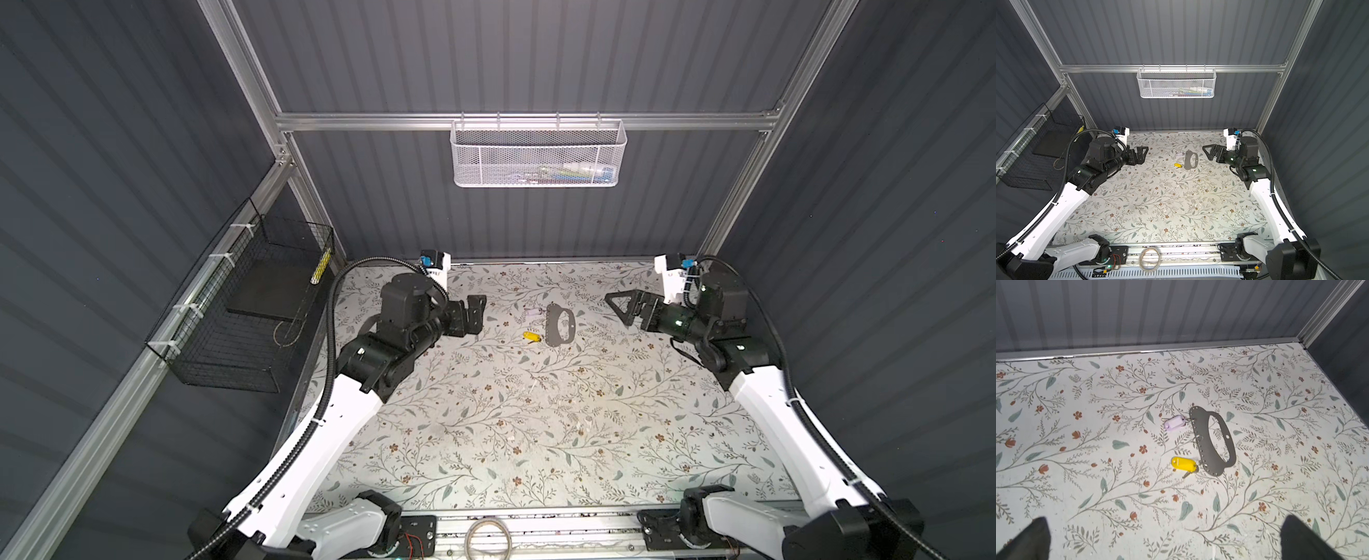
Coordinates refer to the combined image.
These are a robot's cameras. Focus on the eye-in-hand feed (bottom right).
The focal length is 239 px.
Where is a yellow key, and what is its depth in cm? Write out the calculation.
Location: (1184, 462)
Opposite edges: (1171, 461), (1197, 467)
Apparent size = √((1197 - 1171)² + (467 - 461)²) = 27 px
True size ≈ 5.1 cm
Distance from the camera = focal length · true size / apparent size = 239 · 5.1 / 27 = 45.1 cm
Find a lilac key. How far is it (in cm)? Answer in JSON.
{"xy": [1175, 422], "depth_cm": 49.7}
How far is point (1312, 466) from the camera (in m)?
0.523
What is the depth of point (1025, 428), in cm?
42.8
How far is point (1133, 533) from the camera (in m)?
0.373
